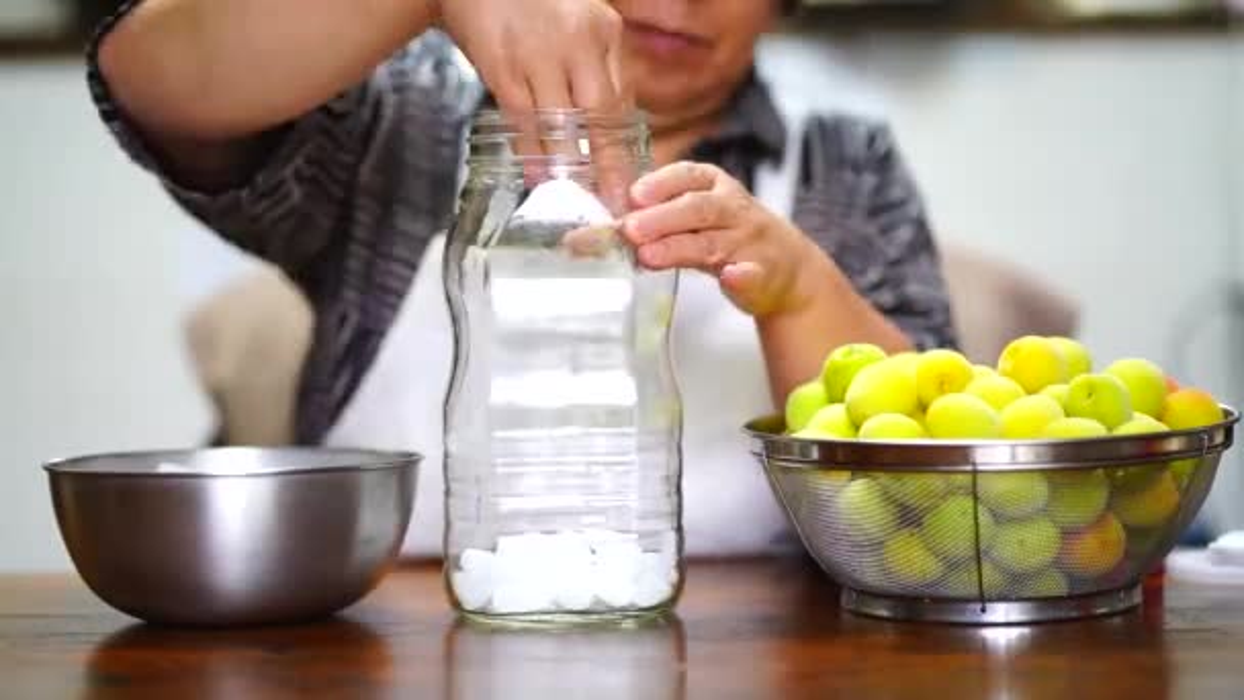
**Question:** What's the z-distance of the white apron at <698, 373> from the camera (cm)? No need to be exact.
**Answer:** 198cm

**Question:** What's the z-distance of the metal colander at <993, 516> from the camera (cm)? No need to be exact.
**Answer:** 136cm

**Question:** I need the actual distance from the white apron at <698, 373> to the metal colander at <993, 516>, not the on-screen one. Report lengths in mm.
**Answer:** 638mm

